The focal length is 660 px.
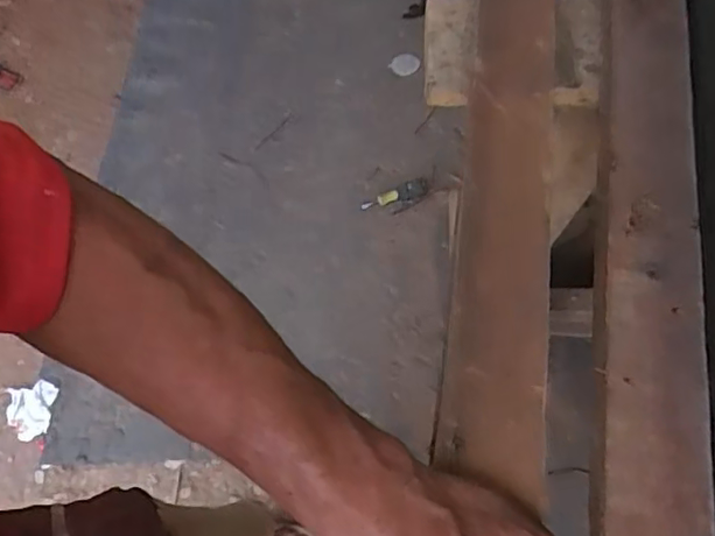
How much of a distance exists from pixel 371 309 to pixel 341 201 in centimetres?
25.4

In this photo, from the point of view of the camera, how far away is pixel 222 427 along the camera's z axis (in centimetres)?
29.6

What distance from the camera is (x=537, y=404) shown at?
1.180ft

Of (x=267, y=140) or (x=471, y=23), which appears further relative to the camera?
(x=267, y=140)

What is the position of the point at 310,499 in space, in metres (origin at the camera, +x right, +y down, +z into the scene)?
(-0.021, 0.103, 0.291)

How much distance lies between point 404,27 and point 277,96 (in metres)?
0.340

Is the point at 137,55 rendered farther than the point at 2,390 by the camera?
Yes

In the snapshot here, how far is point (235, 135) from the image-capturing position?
58.40 inches

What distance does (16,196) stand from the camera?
0.272 metres

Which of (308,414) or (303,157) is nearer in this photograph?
(308,414)

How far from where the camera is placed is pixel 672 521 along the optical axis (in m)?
0.346

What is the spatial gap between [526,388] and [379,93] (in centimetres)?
123.5

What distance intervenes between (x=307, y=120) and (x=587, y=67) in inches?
39.31

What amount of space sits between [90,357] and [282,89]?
4.163ft

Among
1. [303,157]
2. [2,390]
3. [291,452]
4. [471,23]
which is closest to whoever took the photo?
[291,452]

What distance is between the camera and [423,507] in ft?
0.981

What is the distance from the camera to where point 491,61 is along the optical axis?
1.537 feet

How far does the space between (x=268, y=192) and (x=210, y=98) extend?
0.287 metres

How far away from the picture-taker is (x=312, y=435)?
0.291 metres

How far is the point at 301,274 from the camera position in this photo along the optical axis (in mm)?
1330

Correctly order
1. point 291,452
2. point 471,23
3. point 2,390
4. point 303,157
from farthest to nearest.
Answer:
point 303,157
point 2,390
point 471,23
point 291,452

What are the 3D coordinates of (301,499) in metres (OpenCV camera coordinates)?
(-0.025, 0.103, 0.292)

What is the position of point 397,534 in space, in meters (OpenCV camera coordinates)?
(0.017, 0.117, 0.288)
